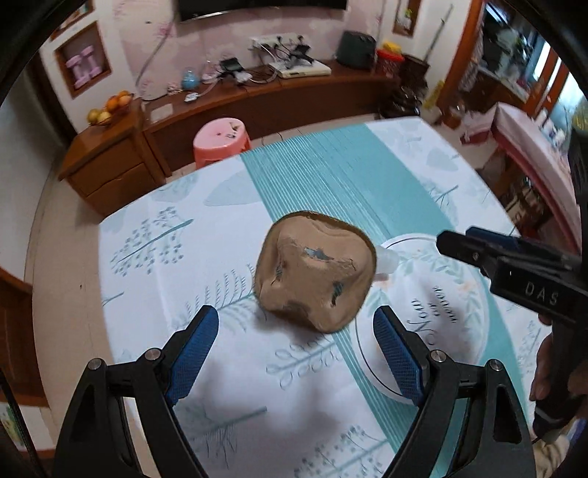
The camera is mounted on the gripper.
Tell me how far into the scene the table located at x=228, y=371 sits, measured from the camera.
Answer:
Around 7.3 inches.
How far into the scene is the crumpled brown paper bag located at x=315, y=271, counting from the camera?
Answer:
It's 6.1 inches away.
In the actual world, the pink stool located at x=221, y=141 is how far from the crumpled brown paper bag located at x=315, y=271?
Answer:
roughly 35.6 inches
